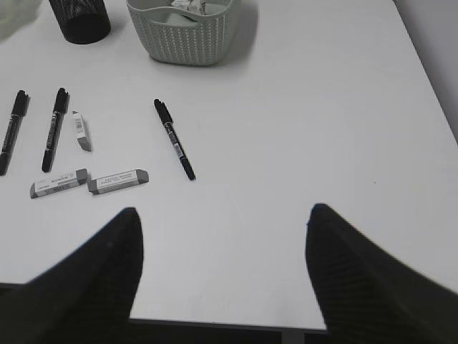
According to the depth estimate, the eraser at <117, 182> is fifteen inches from the camera.
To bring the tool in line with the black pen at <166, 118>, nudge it left.
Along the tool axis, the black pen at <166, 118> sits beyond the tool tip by thirteen inches.
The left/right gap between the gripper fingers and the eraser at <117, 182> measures five inches left.
